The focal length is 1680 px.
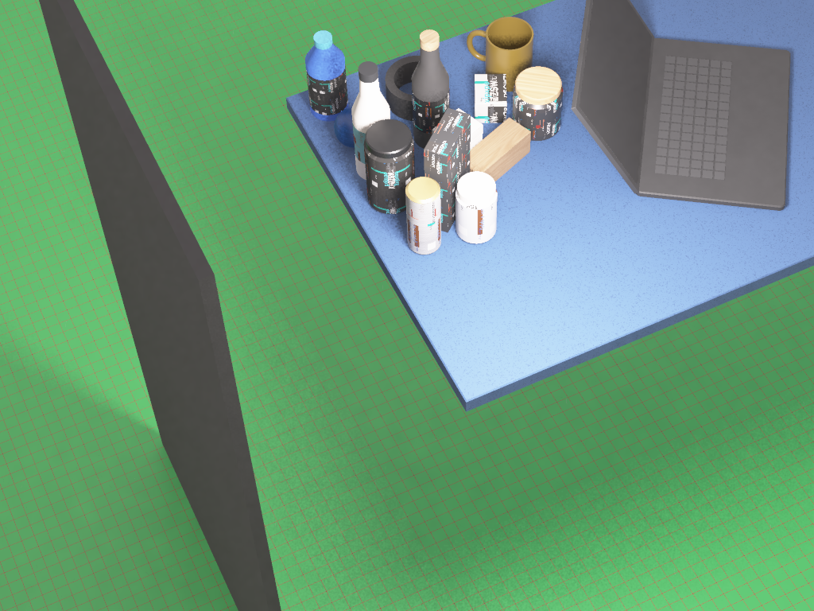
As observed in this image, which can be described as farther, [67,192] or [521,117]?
[67,192]

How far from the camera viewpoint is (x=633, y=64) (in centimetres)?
278.7

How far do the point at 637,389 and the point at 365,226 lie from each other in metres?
1.059

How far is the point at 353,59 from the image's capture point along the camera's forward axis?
162.28 inches

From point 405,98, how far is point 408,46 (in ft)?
4.576

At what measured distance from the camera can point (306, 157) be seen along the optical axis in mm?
3941

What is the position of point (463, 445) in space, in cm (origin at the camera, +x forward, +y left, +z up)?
(346.9, -11.7, -28.7)

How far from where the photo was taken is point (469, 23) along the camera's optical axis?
164.69 inches

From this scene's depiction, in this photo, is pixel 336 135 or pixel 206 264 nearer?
pixel 206 264

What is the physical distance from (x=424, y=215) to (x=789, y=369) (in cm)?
129.1

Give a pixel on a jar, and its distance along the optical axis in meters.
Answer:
[389, 165], 2.593 meters

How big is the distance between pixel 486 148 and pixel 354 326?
40.16 inches

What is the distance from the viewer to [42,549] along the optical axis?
3.354 m

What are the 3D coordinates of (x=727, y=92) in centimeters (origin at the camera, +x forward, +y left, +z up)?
(281.4, -53.6, 35.5)

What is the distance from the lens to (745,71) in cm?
284.3

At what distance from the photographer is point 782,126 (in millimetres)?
2768

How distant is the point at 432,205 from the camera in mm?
2552

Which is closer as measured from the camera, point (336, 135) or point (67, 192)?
point (336, 135)
